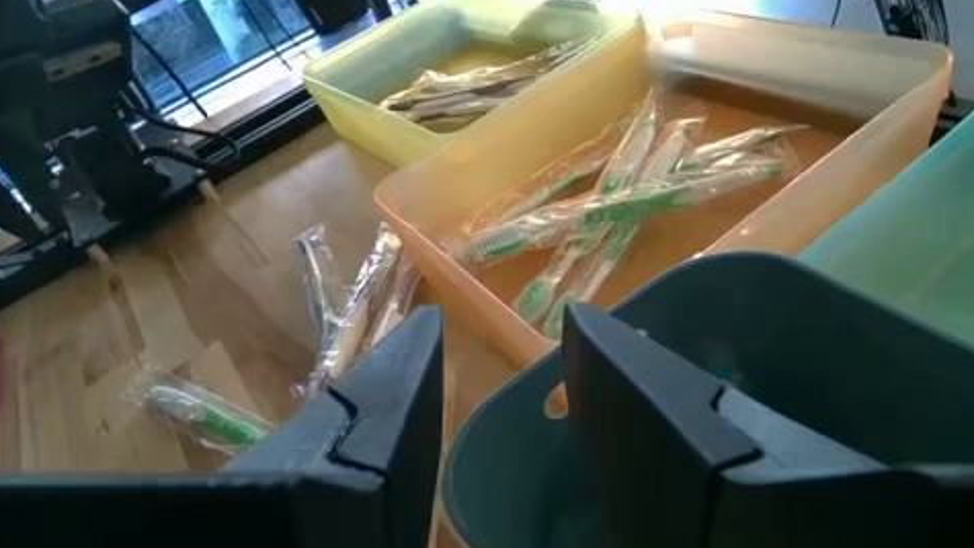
lateral delta fingertips to the orange bin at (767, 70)
right: 18.9 centimetres

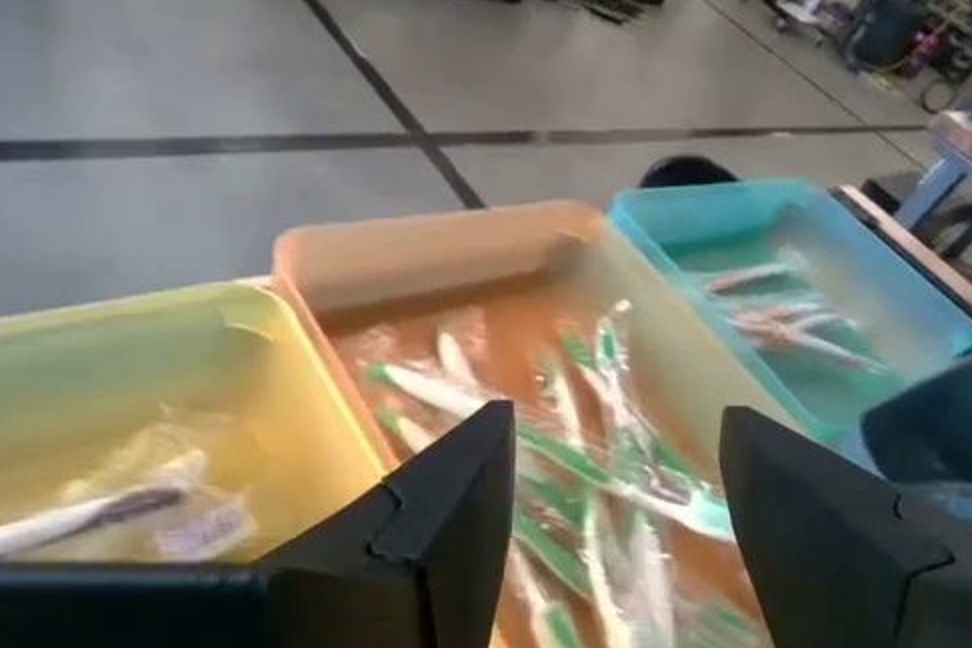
lateral delta fingertips to the yellow plastic bin at (39, 385)
left: 17.7 centimetres

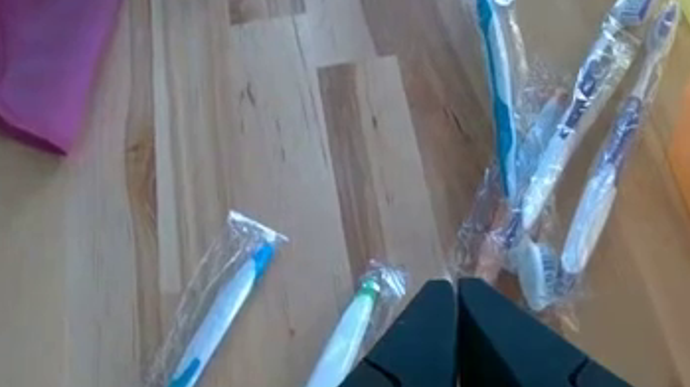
lateral delta fingertips to the toothbrush at (602, 180)
right: 8.2 centimetres

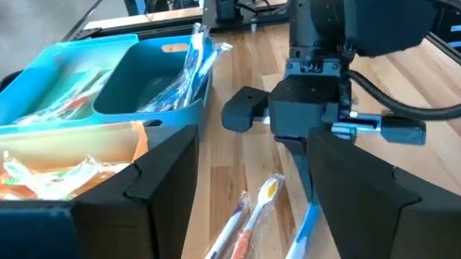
lateral delta fingertips to the toothbrush at (271, 186)
right: 4.0 centimetres

